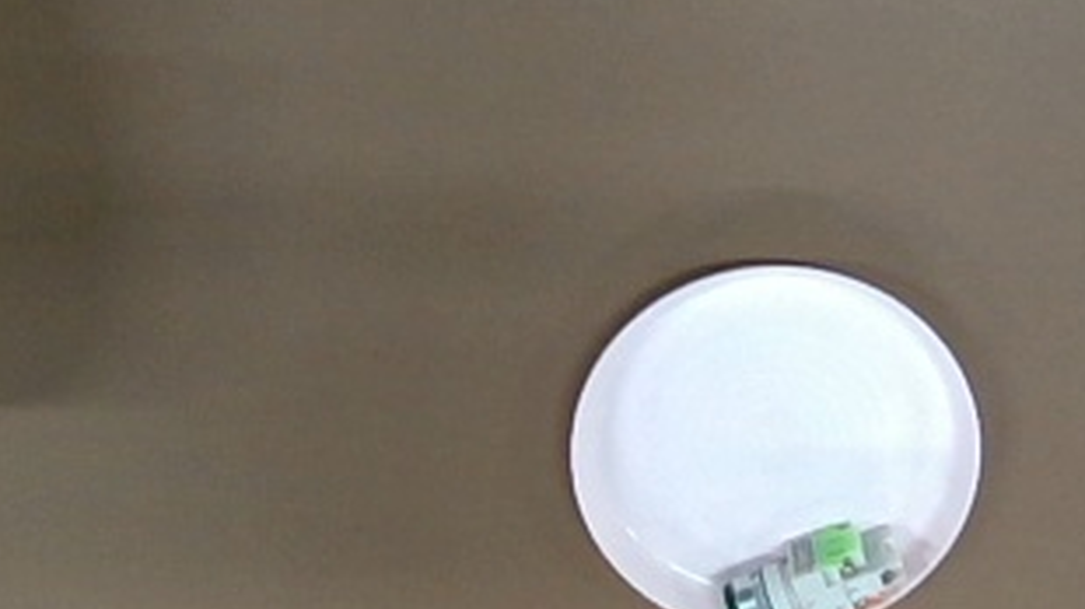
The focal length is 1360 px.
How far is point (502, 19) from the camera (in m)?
0.565
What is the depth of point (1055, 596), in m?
0.654
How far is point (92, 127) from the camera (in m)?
0.582
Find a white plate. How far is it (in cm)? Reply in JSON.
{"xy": [771, 404], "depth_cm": 61.6}
